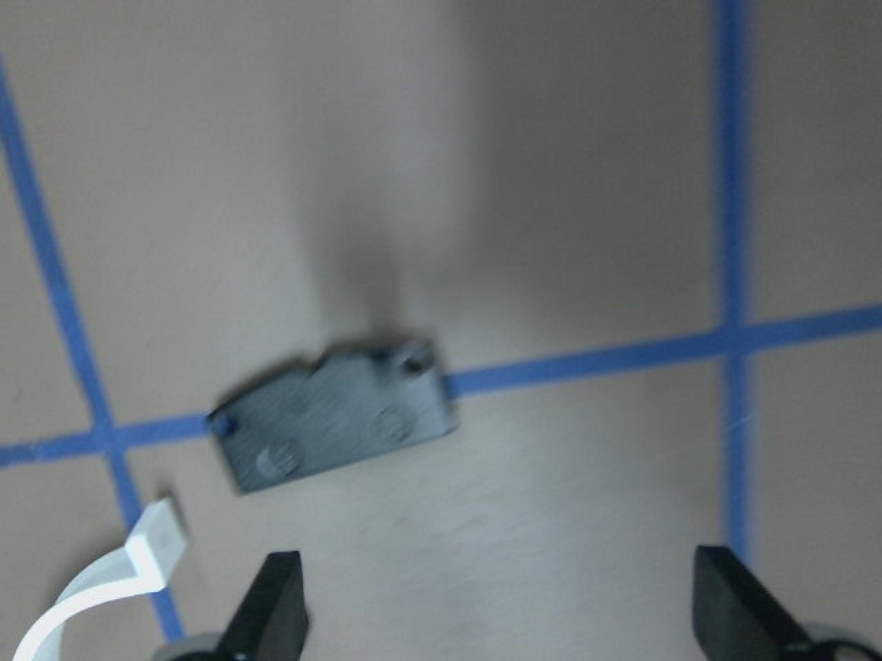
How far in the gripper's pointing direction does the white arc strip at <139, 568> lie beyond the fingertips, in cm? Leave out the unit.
8
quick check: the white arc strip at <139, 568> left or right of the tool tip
left
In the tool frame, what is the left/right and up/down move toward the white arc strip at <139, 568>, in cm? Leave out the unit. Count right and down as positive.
[-13, 4]
